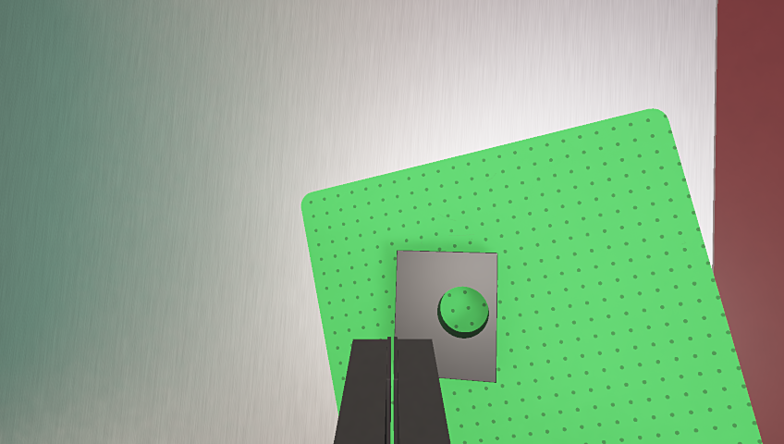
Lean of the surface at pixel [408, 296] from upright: 90 deg
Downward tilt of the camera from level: 78 deg
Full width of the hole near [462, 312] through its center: 3.3 cm
